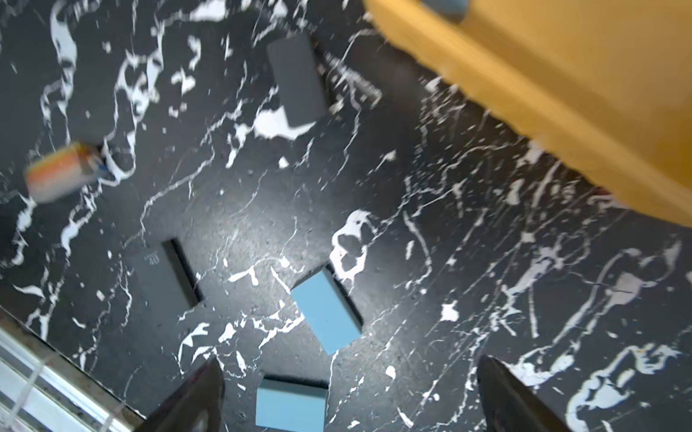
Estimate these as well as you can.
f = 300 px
What's the camera depth reading for the spot at column 6, row 403 in inches? Answer in JSON. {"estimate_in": 9}
Is the spot at column 351, row 174 in excess of 5 in from the lens? Answer in JSON. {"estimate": true}
How far away does the spot at column 580, row 16 sit from the point where this was shot in inches? Answer in JSON. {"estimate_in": 6}
What's the spatial distance between the spot at column 580, row 16 and the spot at column 351, row 174 in inches? Answer in JSON. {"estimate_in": 6}
Say the depth of the spot at column 28, row 129. Measure in inches. Answer in JSON. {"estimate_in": 8}
What's nearer the camera in this picture, the spot at column 75, row 379 or the spot at column 69, row 71? Answer in JSON. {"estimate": "spot at column 69, row 71"}
If you stretched a string from the spot at column 69, row 71 straight to the spot at column 47, row 422, how long would it be in inches? Answer in JSON. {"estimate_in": 9}
Depth to the spot at column 47, row 422, please. Measure in inches. Answer in JSON. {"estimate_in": 9}
